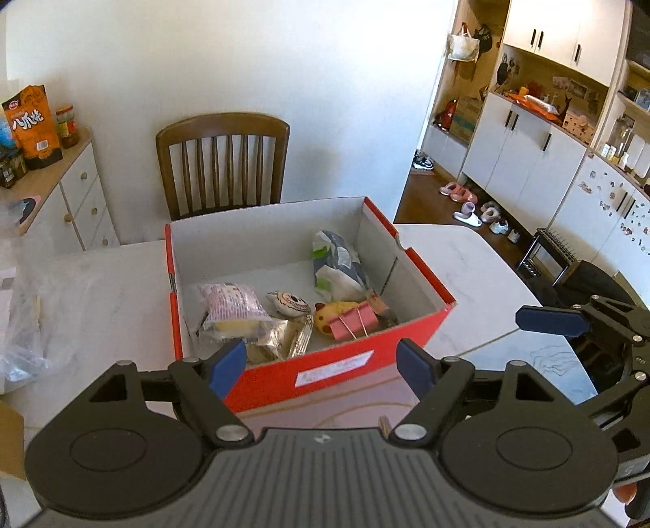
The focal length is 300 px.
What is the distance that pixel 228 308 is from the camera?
0.29 meters

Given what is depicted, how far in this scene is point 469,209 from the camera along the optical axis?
2180 mm

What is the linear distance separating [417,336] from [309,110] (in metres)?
0.93

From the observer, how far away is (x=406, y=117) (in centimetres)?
109.9

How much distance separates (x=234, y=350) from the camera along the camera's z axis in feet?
0.39

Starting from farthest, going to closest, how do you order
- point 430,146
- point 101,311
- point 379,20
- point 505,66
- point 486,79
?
point 430,146, point 486,79, point 505,66, point 379,20, point 101,311

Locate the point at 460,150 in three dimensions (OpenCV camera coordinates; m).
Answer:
(1.234, -1.066, 2.356)

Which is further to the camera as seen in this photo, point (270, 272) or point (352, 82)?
point (352, 82)

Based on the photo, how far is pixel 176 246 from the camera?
35.3 centimetres

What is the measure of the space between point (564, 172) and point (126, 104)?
235.7 cm

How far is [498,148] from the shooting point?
1.96 m

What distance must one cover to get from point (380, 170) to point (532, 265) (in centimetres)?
140.2

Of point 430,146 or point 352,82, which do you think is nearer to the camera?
point 352,82

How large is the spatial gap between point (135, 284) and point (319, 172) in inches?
36.65

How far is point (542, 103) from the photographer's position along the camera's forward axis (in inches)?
57.02

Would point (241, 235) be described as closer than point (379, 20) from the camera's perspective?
Yes

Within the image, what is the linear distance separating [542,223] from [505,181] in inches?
17.96

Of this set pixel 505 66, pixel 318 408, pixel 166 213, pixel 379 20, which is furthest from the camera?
pixel 505 66

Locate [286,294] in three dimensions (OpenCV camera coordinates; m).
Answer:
(-0.043, 0.029, 0.370)

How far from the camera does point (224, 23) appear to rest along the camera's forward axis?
659mm

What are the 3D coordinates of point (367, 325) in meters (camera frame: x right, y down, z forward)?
(0.050, 0.059, 0.323)

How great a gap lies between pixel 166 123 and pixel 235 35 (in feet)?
1.20

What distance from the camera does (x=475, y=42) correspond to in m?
1.94
